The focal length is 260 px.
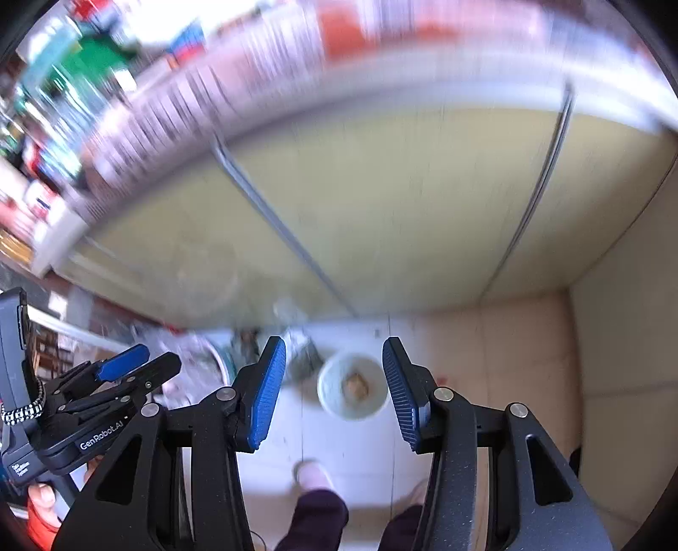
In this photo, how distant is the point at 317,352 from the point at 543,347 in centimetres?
72.9

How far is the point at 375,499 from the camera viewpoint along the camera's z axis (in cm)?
57.6

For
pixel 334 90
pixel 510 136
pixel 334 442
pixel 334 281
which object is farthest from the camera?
pixel 334 442

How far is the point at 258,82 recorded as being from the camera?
0.369ft

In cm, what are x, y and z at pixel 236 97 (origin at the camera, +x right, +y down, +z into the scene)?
(-5.8, -11.0, 12.0)

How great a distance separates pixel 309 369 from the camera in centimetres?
80.4

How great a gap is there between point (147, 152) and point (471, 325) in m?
0.807

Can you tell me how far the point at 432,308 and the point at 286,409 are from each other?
1.834ft

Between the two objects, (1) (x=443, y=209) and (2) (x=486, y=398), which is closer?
(1) (x=443, y=209)

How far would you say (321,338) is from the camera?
0.838 metres

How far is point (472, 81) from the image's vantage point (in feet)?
0.393

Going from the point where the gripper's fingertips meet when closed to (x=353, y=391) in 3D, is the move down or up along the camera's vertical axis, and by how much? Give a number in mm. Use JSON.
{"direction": "down", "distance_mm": 255}

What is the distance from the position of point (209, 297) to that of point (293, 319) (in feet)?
0.839

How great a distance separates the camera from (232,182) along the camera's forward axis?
222 mm

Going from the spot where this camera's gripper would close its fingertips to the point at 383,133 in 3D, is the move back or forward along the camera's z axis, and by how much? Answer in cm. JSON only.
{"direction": "forward", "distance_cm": 4.9}

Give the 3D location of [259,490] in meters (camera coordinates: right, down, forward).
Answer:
(-0.259, 0.740, 0.666)

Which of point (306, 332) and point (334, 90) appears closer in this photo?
point (334, 90)

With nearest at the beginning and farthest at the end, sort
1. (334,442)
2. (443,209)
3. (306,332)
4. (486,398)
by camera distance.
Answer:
(443,209) → (486,398) → (334,442) → (306,332)

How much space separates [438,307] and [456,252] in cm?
31.7

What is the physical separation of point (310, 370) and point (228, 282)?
0.473m

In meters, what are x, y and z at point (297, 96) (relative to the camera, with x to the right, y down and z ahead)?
(-0.022, -0.115, 0.132)

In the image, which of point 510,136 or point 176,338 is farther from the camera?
point 176,338

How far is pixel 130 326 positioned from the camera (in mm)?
720

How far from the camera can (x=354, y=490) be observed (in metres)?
0.604

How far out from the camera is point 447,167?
207 millimetres

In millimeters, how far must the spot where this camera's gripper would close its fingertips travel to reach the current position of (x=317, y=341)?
728

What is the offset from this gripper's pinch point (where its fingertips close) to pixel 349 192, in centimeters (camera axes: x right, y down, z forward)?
(1.5, -12.3, 11.6)
